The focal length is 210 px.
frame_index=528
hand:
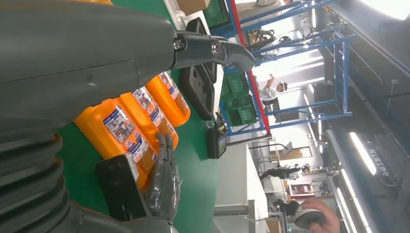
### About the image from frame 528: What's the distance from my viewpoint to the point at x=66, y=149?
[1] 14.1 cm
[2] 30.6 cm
[2]

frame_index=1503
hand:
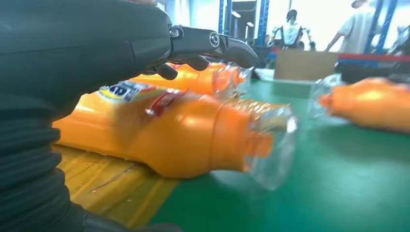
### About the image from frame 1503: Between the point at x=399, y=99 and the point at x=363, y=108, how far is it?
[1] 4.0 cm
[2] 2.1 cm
[1]

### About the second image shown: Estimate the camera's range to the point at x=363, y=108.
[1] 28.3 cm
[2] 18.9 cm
[1]

